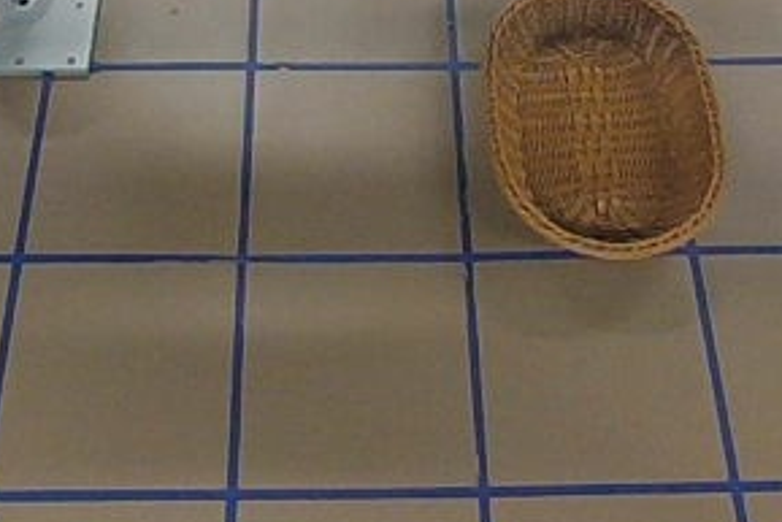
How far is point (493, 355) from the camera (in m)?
1.009
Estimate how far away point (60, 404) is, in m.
0.989
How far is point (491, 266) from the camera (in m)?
1.056
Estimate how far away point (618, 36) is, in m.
1.173
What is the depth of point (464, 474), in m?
0.953
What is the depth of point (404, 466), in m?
0.958
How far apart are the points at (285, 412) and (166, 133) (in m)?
0.347
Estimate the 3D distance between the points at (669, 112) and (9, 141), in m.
0.749
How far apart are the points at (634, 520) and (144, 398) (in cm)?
48.5
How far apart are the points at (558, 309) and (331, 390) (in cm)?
25.0
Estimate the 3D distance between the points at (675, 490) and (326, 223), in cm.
43.5
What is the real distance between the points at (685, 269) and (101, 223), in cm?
63.1
